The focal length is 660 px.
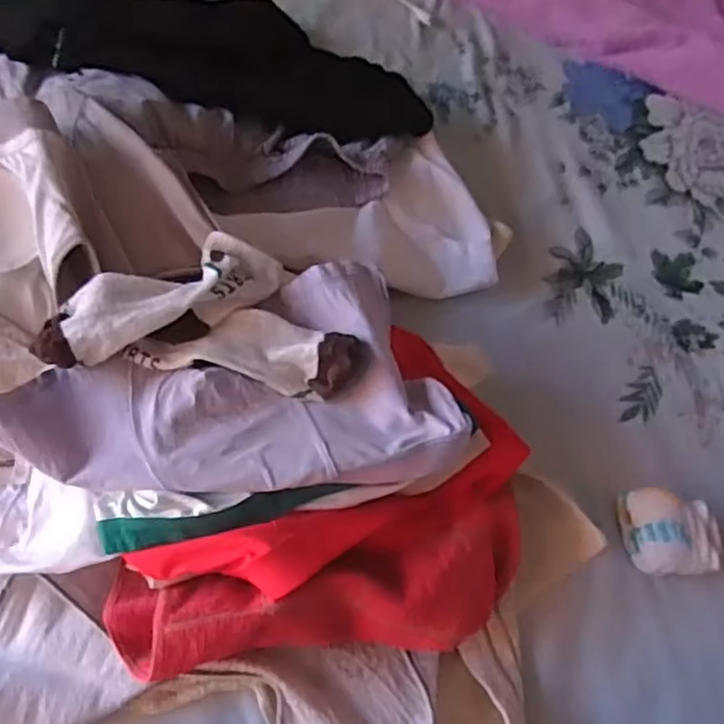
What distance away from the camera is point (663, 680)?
56.9cm

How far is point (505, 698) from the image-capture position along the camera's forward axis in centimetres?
50.0

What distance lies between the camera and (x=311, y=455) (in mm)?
468

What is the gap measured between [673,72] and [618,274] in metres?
0.302

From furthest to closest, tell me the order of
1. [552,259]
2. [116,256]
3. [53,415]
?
[552,259], [116,256], [53,415]

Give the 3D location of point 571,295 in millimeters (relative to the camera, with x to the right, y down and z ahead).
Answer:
(203, -60, 755)

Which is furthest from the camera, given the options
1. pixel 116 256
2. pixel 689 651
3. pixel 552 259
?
pixel 552 259

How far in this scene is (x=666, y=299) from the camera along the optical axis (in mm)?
783

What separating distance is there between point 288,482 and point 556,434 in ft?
1.074

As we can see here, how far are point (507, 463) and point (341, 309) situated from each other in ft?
0.593

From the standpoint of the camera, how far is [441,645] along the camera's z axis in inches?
19.09

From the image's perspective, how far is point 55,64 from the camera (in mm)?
638

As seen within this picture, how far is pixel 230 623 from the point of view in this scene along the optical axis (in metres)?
0.420

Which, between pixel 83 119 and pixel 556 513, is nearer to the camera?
pixel 83 119

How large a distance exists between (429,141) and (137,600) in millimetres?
544

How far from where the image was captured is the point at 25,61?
0.646m

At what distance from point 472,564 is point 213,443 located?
0.706 ft

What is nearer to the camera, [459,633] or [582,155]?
[459,633]

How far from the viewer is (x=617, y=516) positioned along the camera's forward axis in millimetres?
632

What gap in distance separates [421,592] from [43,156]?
43.0cm

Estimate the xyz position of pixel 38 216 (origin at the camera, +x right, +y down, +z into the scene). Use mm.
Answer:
(-251, -111, 494)

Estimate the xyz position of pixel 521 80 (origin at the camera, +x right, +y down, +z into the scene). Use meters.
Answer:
(0.174, -0.324, 0.906)

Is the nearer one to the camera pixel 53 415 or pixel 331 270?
pixel 53 415
